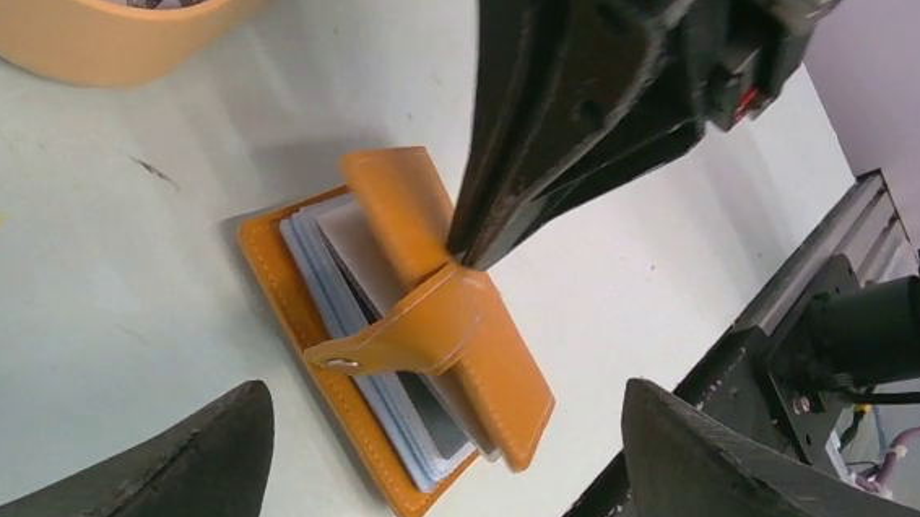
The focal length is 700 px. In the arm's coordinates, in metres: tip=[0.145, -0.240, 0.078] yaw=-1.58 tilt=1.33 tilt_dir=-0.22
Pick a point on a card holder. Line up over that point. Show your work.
Card holder: at (447, 334)
Going straight down, the gripper lands at: (283, 445)
Offset right in the picture ≈ 0.022 m
Offset up in the picture ≈ 0.026 m
Picture right, in the arm's axes = (cos(yaw), sin(yaw)) = (cos(-1.58), sin(-1.58)) = (-0.009, -1.000)
Picture up, in the arm's axes = (-sin(yaw), cos(yaw)) = (1.000, -0.009)
Move = offset right × picture right + offset up × picture up = 0.022 × (-0.009, -1.000) + 0.026 × (1.000, -0.009) = (0.026, -0.022) m
Goal = tip + move = (0.145, -0.240) + (0.026, -0.022) = (0.171, -0.262) m
Length of the move = √(0.026² + (-0.022)²) = 0.034 m
Lined up already (within 0.02 m)? 0.034 ≥ 0.02, so no
